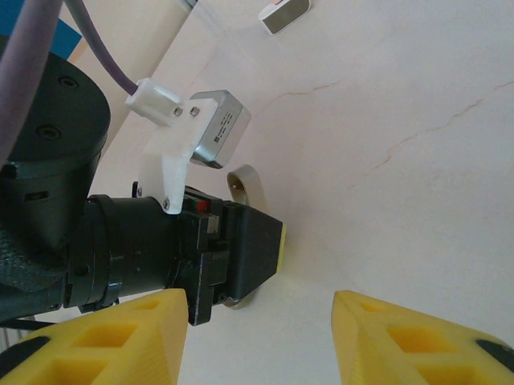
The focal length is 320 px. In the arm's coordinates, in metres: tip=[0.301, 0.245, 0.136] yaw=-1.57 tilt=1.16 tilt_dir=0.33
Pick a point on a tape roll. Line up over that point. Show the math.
Tape roll: at (245, 183)
Where the gripper would land: (390, 350)
Gap right in the image ~ -0.057 m
Gap up in the image ~ 0.101 m
Image right, in the arm's axes = (cos(yaw), sin(yaw)) = (cos(-1.57), sin(-1.57)) = (0.001, -1.000)
Image up, in the arm's axes = (-sin(yaw), cos(yaw)) = (1.000, 0.001)
Move = gap right * image right + gap up * image up = -0.057 * (0.001, -1.000) + 0.101 * (1.000, 0.001) = (0.101, 0.057) m
New position = tip + move = (0.301, 0.245) + (0.101, 0.057) = (0.402, 0.302) m
Distance to move = sqrt(0.101**2 + 0.057**2) = 0.116 m
Lined up to begin with (within 0.02 m)? 0.116 >= 0.02, so no
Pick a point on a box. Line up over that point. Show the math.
Box: at (285, 14)
Where the gripper would land: (390, 350)
Gap right in the image ~ -0.039 m
Gap up in the image ~ 0.374 m
Image right, in the arm's axes = (cos(yaw), sin(yaw)) = (cos(-1.57), sin(-1.57)) = (0.001, -1.000)
Image up, in the arm's axes = (-sin(yaw), cos(yaw)) = (1.000, 0.001)
Move = gap right * image right + gap up * image up = -0.039 * (0.001, -1.000) + 0.374 * (1.000, 0.001) = (0.374, 0.039) m
New position = tip + move = (0.301, 0.245) + (0.374, 0.039) = (0.675, 0.284) m
Distance to move = sqrt(0.374**2 + 0.039**2) = 0.376 m
Lined up to begin with (within 0.02 m)? 0.376 >= 0.02, so no
